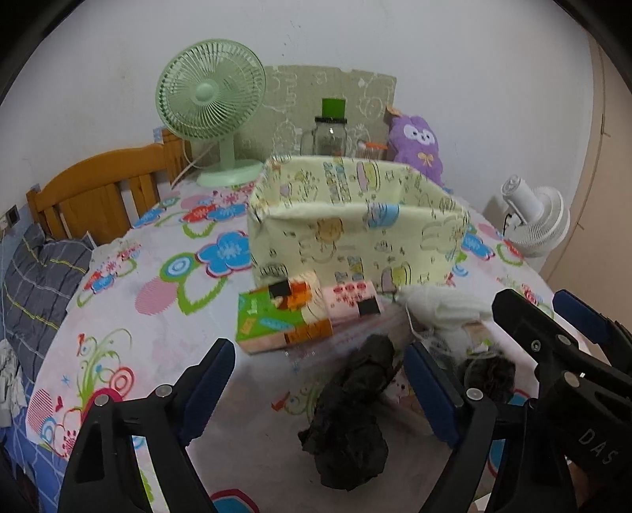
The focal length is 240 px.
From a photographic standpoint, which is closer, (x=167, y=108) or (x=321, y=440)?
(x=321, y=440)

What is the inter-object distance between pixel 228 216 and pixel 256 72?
0.903 ft

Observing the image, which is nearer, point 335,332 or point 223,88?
point 335,332

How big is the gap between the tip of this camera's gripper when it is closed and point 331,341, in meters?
0.048

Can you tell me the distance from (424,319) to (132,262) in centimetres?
35.2

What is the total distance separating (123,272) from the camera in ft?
0.816

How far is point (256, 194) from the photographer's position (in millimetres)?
186

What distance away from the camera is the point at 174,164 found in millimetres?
536

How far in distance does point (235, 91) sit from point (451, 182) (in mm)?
689

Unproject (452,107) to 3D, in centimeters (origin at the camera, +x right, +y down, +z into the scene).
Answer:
(39.9, -50.5, 51.4)

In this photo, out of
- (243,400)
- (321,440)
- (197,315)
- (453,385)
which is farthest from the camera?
(197,315)

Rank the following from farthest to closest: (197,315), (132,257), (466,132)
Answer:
1. (466,132)
2. (132,257)
3. (197,315)

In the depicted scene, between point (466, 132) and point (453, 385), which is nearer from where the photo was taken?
point (453, 385)

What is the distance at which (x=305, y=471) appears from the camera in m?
0.118

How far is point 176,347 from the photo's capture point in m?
0.181

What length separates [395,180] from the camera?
1.007 feet

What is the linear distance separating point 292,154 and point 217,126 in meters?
0.280

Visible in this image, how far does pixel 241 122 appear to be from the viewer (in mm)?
382

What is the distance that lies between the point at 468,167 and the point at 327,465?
87.1 centimetres

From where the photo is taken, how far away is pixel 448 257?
0.709ft

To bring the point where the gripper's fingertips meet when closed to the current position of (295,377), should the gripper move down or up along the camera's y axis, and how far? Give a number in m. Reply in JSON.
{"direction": "down", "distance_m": 0.042}

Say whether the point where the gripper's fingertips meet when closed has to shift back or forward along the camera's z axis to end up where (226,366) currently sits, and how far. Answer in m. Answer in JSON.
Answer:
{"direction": "back", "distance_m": 0.031}

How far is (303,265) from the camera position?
0.203 m

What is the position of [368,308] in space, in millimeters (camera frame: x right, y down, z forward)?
(41, 27, 198)

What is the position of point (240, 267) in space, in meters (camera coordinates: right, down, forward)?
(-0.089, -0.009, 0.267)

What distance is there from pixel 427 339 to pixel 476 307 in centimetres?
4.7

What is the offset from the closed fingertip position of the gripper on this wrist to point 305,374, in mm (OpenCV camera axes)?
(-9, 40, 43)
